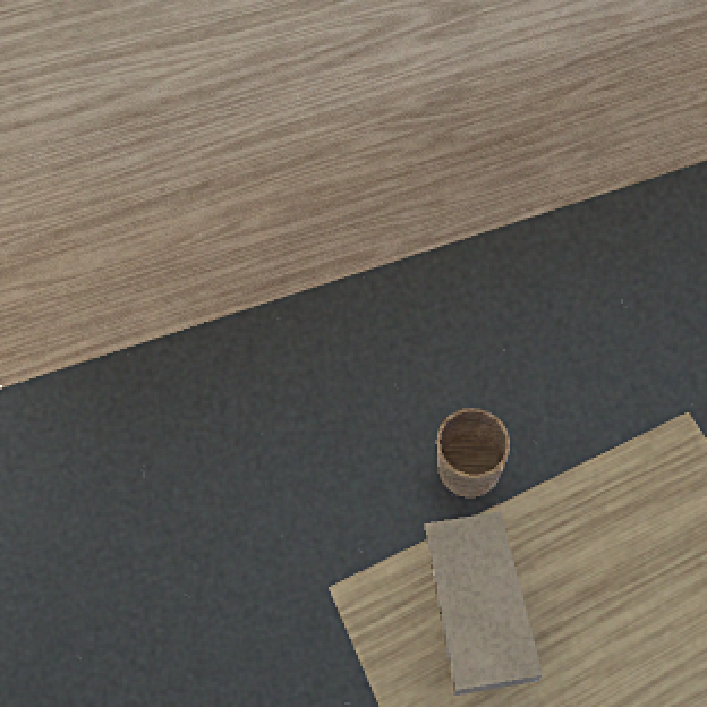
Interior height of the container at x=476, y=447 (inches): 2 inches
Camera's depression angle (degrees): 64 deg
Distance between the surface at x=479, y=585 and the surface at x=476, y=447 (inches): 4 inches
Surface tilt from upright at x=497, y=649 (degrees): 76 deg
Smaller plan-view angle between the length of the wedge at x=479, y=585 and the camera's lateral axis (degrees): 82 deg
